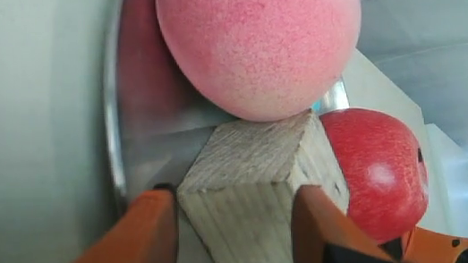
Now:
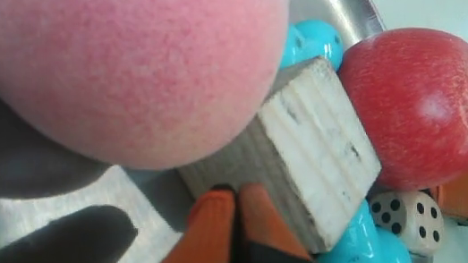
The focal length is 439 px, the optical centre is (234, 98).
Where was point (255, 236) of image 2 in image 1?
on the gripper
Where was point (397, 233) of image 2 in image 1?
out of view
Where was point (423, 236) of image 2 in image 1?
out of view
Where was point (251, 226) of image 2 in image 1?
on the gripper
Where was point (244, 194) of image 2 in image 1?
on the gripper
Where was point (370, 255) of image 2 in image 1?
out of view
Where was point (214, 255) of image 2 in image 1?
on the gripper
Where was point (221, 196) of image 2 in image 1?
on the gripper
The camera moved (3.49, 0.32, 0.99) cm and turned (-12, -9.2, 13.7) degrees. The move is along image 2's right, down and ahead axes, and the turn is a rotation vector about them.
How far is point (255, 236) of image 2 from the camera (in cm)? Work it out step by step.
Same point in image 1: it moves with the camera, so can't triangulate
Estimated depth ~ 8.8 cm
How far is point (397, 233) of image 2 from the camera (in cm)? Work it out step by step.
Same point in image 1: out of view, so can't triangulate
Estimated depth ~ 21.6 cm
